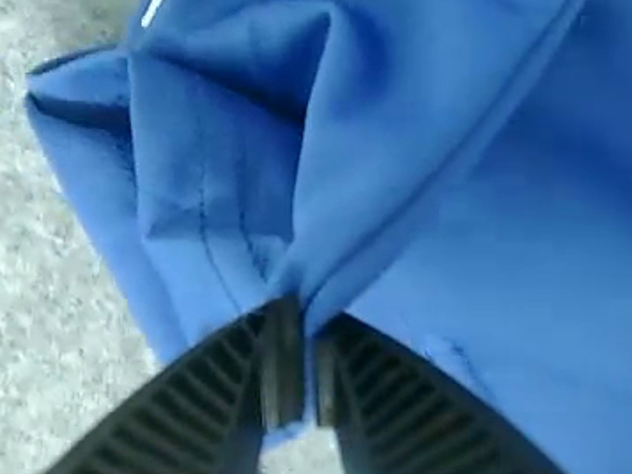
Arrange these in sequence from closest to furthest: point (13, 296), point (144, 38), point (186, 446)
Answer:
point (186, 446)
point (144, 38)
point (13, 296)

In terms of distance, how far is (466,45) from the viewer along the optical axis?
0.144 metres

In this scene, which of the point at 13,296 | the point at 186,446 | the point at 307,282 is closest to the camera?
the point at 186,446

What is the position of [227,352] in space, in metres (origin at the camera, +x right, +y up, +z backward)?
(-0.013, -0.017, -0.118)

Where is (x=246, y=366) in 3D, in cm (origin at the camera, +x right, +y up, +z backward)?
(-1.0, -1.8, -11.5)

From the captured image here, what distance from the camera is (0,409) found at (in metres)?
0.214

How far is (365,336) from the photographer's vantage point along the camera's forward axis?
0.122 meters

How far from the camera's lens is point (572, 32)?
0.490 ft

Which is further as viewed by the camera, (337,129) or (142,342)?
(142,342)

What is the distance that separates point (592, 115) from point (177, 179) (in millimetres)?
83

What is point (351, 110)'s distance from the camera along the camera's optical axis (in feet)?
0.478

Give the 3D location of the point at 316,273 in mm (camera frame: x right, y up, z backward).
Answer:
(0, -6, -134)

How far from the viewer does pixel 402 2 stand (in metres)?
0.149

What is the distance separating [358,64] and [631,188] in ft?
0.197

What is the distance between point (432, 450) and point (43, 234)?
0.420 feet

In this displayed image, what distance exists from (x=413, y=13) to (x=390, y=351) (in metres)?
0.067

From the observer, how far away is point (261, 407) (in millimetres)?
119

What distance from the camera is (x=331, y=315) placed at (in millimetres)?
133

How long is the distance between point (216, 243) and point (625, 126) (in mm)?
85

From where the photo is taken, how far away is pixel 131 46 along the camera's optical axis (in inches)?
6.33

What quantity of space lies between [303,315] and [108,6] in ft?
0.284

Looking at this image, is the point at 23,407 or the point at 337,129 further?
the point at 23,407
